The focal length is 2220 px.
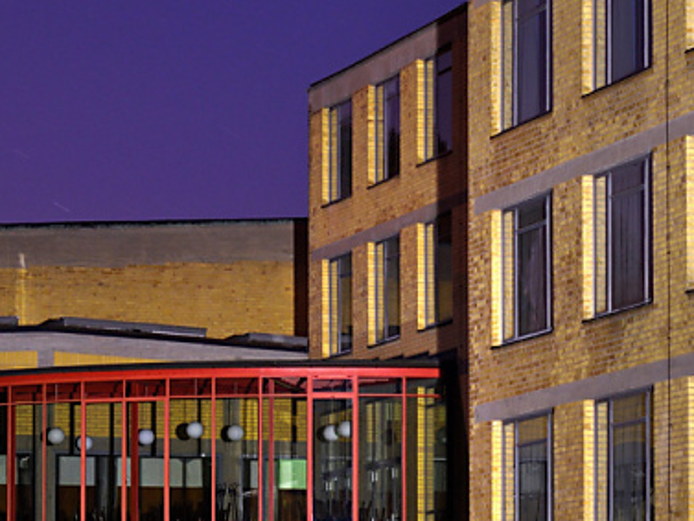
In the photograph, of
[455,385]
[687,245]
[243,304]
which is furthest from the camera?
[243,304]

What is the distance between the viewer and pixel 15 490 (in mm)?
41615

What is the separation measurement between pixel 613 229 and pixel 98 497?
1422cm

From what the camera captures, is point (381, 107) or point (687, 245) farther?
point (381, 107)

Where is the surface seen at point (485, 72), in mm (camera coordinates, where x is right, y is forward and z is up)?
(2143, 34618, 2915)

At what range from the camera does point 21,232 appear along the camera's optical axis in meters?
60.1

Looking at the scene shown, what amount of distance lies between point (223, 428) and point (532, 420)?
394 inches

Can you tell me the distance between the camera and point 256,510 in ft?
132

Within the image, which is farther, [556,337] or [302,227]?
[302,227]

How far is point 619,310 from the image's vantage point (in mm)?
31002

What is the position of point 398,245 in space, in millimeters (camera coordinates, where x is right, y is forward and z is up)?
(995, 42931, 283)

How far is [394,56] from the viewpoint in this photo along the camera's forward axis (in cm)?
4234

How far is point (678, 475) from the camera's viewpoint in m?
29.2

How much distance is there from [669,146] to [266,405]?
13.0 metres

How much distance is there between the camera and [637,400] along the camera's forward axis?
30487 mm

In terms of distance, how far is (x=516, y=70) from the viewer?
34347 mm

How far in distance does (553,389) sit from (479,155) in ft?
14.1

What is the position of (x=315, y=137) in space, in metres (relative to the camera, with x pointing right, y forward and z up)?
(-0.65, 45.96, 2.55)

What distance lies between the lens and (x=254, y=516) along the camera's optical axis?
40.3 m

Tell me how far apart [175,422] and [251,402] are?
1.53m

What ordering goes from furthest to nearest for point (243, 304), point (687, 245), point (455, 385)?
point (243, 304) > point (455, 385) > point (687, 245)

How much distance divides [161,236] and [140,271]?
3.55ft

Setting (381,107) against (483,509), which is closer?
(483,509)
